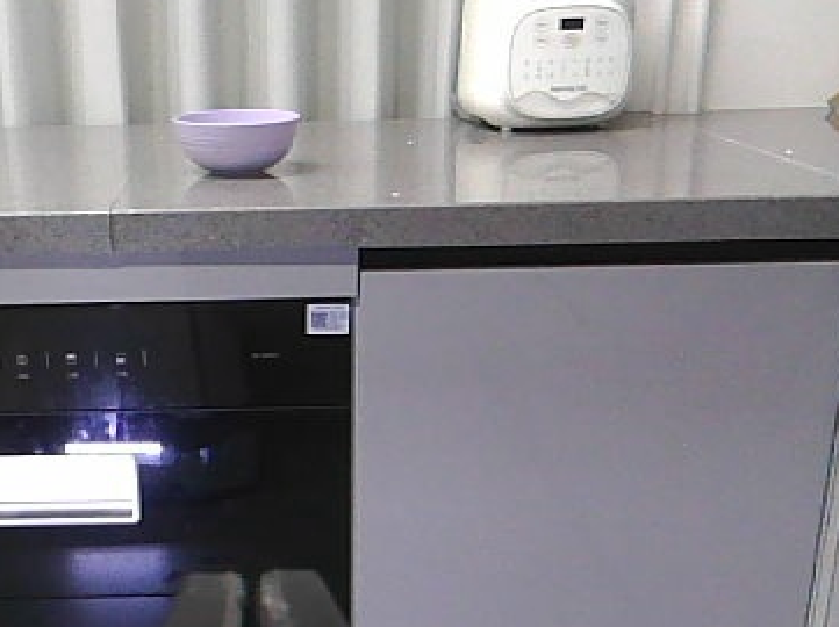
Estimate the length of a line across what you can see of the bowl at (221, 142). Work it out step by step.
Real span ≈ 11.3 cm
Edge pixels: (180, 142), (291, 142)
Span in pixels = 291 - 180 = 111 px
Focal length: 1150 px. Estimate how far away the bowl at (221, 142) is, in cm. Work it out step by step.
Distance = focal length · real span / span in pixels = 1150 · 11.3 / 111 = 117.1 cm
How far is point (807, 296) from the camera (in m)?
1.053
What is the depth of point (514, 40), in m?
1.383
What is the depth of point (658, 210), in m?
1.022
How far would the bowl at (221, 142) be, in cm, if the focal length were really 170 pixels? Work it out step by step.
Distance = focal length · real span / span in pixels = 170 · 11.3 / 111 = 17.3 cm
